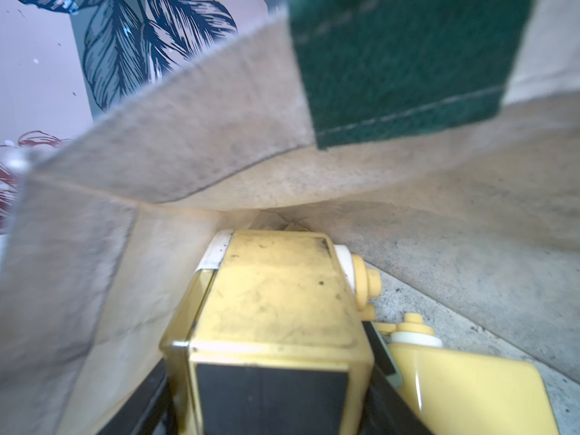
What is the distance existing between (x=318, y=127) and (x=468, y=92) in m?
0.030

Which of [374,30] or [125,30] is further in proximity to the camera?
[125,30]

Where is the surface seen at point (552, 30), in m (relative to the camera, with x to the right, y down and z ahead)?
(0.044, -0.030, 0.046)

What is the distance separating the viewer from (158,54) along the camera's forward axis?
32.5 centimetres

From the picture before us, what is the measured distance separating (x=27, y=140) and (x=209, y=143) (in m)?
0.423

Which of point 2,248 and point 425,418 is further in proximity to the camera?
point 425,418

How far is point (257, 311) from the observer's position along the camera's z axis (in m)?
0.073

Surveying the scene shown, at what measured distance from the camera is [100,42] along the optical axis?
0.950ft

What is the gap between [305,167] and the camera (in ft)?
0.230

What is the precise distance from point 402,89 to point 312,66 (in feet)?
0.063

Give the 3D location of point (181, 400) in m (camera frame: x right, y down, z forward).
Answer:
(-0.031, 0.048, 0.067)

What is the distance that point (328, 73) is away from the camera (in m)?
0.051

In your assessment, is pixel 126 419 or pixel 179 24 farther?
pixel 179 24

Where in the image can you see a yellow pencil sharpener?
(277, 297)

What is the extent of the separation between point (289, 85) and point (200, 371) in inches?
2.62

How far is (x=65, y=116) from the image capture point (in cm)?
30.5

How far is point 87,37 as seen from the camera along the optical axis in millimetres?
281

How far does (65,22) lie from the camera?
0.872ft
